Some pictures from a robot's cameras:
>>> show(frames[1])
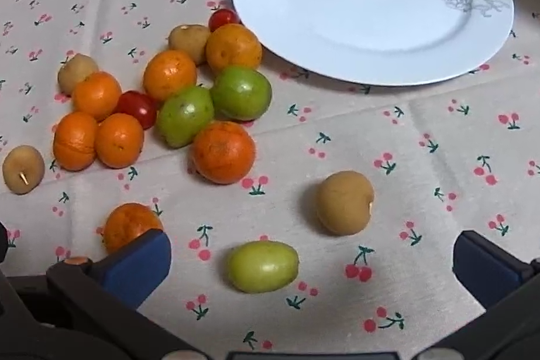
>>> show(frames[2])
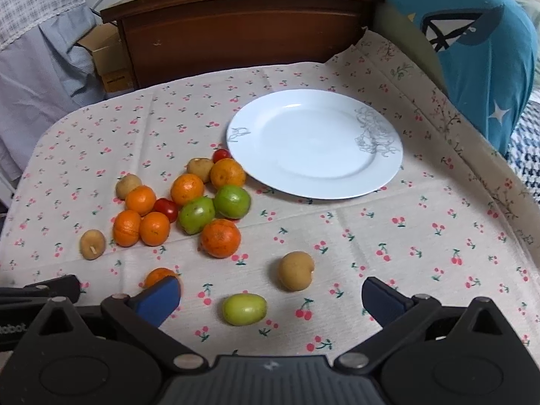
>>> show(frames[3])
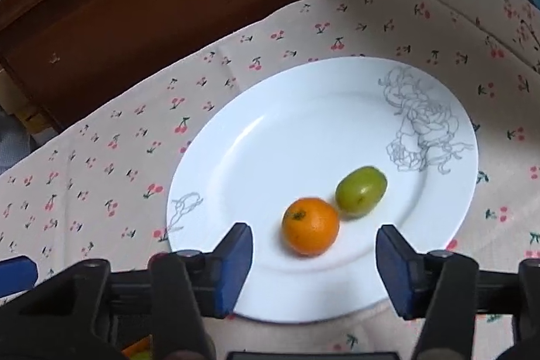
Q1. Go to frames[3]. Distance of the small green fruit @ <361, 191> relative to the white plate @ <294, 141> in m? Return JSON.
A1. {"answer_m": 0.084}

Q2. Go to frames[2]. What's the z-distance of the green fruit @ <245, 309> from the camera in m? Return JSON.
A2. {"answer_m": 0.185}

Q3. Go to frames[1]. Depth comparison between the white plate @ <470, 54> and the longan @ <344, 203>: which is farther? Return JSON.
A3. {"answer": "white plate"}

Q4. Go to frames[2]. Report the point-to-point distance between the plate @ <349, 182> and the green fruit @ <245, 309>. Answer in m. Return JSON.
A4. {"answer_m": 0.160}

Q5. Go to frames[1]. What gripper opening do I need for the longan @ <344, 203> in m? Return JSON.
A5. {"answer_m": 0.027}

